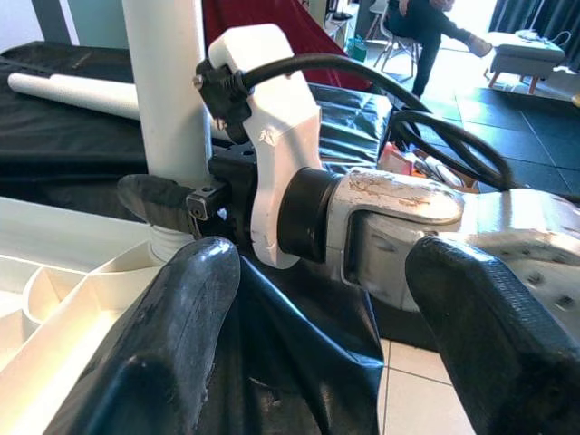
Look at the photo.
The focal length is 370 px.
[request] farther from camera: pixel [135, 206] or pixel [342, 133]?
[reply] pixel [342, 133]
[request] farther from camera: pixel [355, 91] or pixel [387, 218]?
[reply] pixel [355, 91]
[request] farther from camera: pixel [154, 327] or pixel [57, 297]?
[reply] pixel [57, 297]
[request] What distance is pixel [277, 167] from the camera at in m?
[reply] 0.173m
